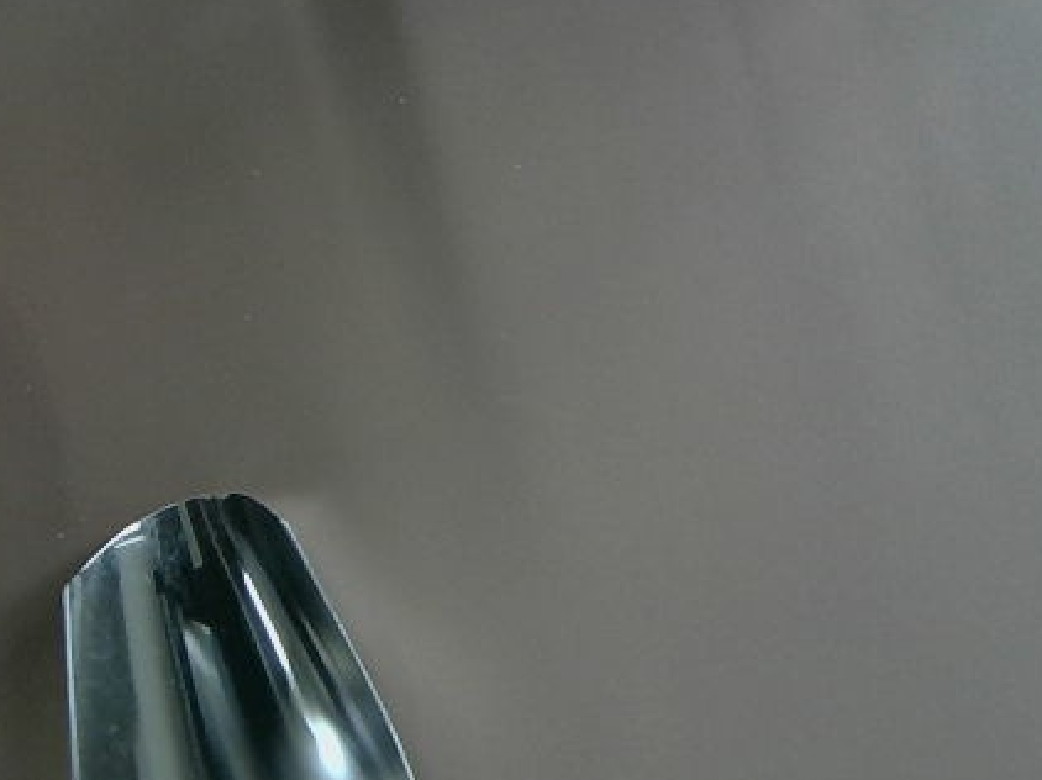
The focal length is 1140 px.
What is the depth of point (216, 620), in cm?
34.3
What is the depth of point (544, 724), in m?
0.360
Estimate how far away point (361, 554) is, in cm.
36.0
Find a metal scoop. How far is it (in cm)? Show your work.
Pixel: (238, 761)
Endpoints: (69, 708), (375, 693)
Size in pixels = sqrt((375 - 69)**2 + (708 - 693)**2) = 306 px
Physical size ~ 8.9 cm
Distance = focal length * physical size / size in pixels = 1140 * 8.9 / 306 = 33.2 cm
